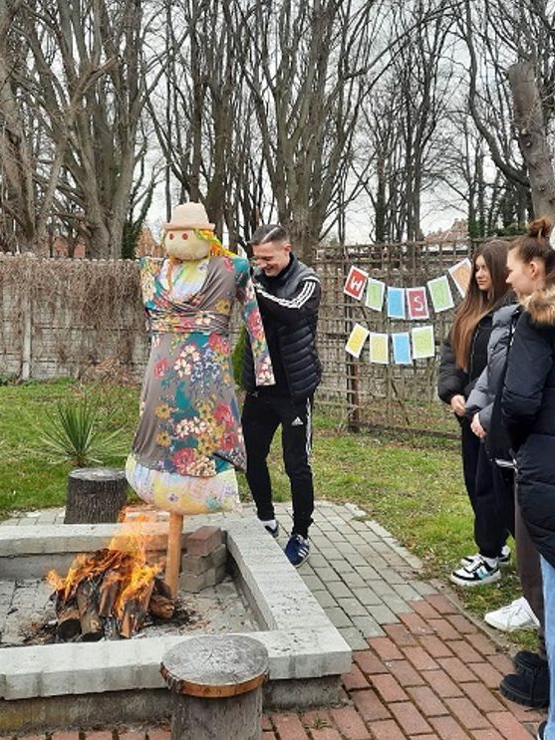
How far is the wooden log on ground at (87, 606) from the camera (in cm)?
351.0
